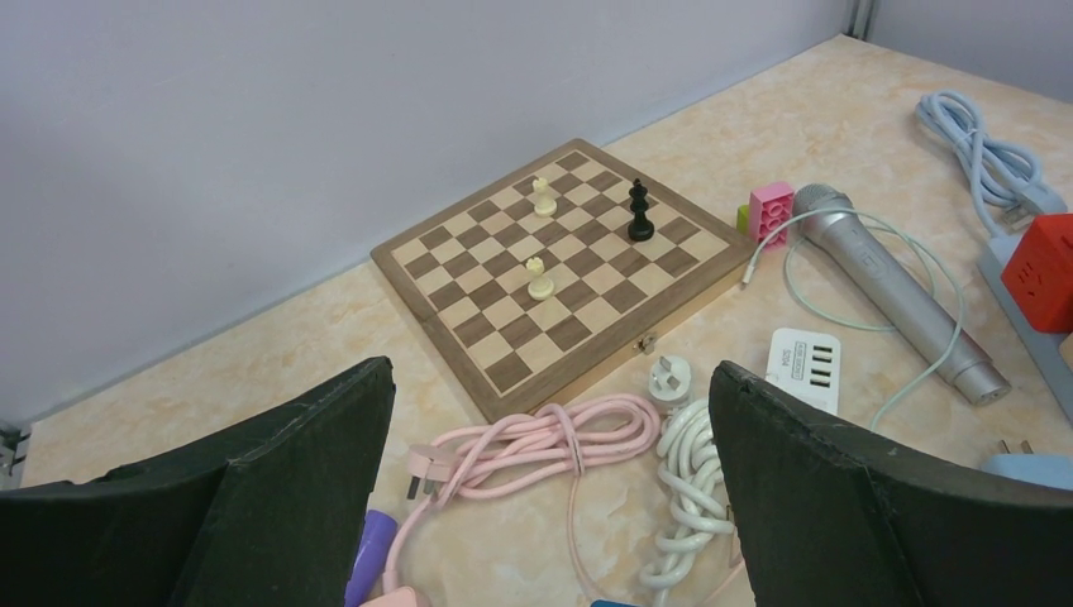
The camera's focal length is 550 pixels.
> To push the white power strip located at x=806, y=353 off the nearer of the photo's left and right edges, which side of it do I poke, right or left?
Left.
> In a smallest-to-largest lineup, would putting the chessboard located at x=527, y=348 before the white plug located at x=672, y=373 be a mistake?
Yes.
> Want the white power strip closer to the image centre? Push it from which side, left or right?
Right.
